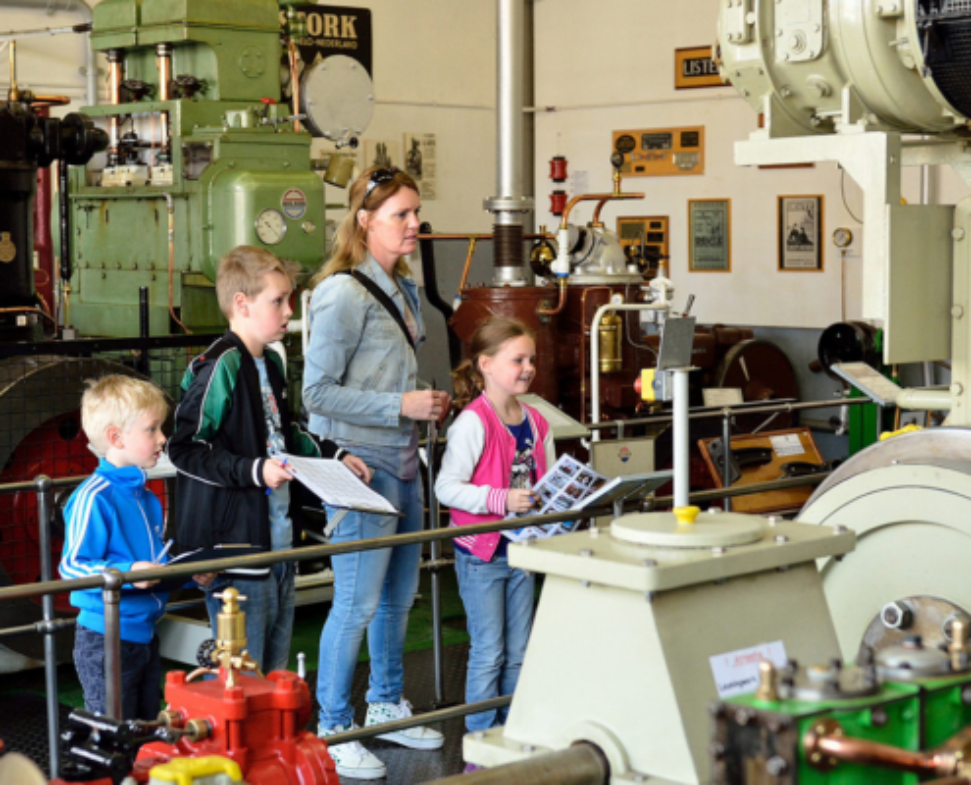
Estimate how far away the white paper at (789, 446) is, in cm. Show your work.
Edge pixels: (771, 446), (802, 443)
Actual span ≈ 13.1 cm
Apparent span = √((802 − 771)² + (446 − 443)²) = 31 px
Focal length ≈ 1390 px
Depth = focal length × actual span ÷ apparent span = 1390 × 13.1 ÷ 31 = 587.4 cm
